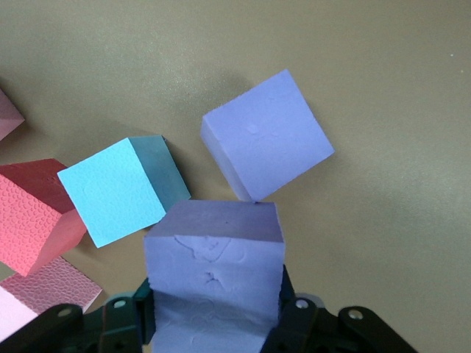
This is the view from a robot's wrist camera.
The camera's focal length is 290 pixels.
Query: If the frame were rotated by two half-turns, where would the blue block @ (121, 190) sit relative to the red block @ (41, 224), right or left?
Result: right
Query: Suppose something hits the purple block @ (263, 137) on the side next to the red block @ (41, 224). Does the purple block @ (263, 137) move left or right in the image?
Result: right
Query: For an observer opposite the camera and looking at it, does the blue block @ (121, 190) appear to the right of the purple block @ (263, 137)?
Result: yes
